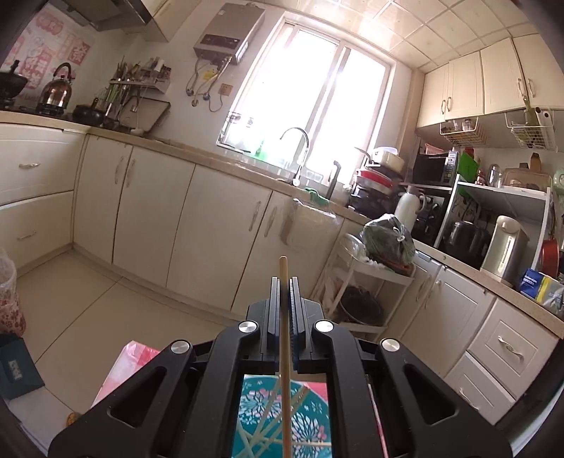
(1) Need depth of pixel column 124, row 75 from the camera. Give it in cm. Use a full sentence.
Solution: From where the picture was taken, pixel column 124, row 75 is about 100.3cm away.
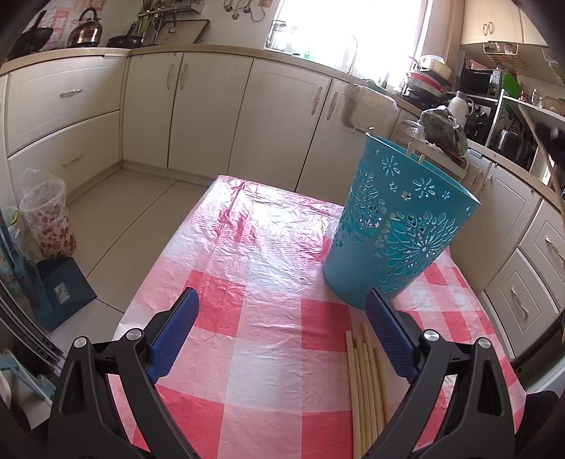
(2) Need depth of pixel column 331, row 48 from the camera. Give it in cm. Use a full sentence.
Solution: From where the picture was taken, pixel column 331, row 48 is about 110.9cm away.
